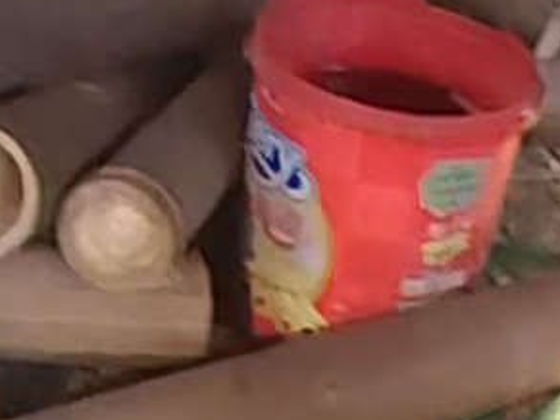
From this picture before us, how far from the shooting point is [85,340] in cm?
62.5

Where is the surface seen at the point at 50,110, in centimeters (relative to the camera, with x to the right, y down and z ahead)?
(-11.3, -4.9, 67.3)

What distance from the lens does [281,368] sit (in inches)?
23.24

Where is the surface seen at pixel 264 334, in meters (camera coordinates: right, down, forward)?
(-0.008, 0.064, 0.695)

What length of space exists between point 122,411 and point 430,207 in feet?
0.58

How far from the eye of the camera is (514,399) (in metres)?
0.65

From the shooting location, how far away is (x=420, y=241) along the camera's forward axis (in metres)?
0.64

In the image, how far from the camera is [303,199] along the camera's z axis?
63.8cm

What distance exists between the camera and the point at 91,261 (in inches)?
23.98

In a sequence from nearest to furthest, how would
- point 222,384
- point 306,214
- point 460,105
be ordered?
point 222,384 → point 306,214 → point 460,105

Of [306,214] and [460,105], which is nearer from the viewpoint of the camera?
[306,214]

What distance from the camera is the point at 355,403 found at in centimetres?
61.0

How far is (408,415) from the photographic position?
0.63m

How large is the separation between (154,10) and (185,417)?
0.902 ft

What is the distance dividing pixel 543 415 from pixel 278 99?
20.0 cm

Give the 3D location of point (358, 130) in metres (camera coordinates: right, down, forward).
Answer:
(0.035, -0.035, 0.598)

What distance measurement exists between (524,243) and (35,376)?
31.8 centimetres

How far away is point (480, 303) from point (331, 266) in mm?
80

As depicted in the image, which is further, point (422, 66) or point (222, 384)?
point (422, 66)

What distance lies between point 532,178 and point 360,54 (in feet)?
0.62

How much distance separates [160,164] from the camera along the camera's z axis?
2.274ft

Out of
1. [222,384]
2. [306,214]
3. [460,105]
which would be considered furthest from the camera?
[460,105]
